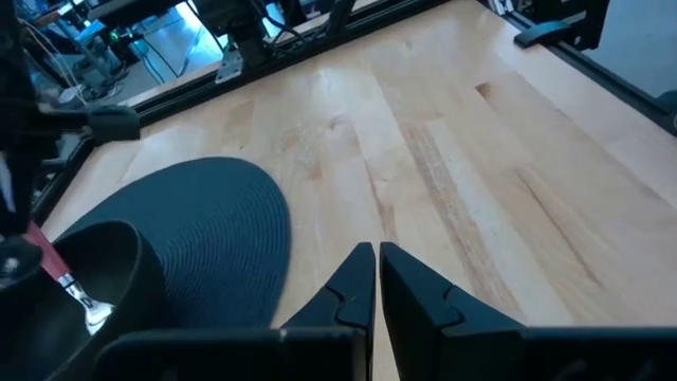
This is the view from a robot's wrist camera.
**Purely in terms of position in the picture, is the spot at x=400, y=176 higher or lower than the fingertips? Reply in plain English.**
The spot at x=400, y=176 is higher in the picture.

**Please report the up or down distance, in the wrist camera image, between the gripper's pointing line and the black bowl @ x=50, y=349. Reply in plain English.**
The black bowl is 158 millimeters down.

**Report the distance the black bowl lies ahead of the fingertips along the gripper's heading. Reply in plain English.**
The black bowl: 120 millimeters.

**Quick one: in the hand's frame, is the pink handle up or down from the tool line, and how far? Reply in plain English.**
Should be 99 millimeters down.

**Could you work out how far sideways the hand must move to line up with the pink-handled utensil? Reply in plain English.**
That's 215 millimeters to the left.

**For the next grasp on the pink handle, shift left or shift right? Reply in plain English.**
Left, no doubt.

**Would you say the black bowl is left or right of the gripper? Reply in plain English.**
Easy: left.

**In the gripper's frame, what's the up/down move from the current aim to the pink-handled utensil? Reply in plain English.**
Should be 132 millimeters down.

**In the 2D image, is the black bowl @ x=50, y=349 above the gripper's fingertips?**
No.

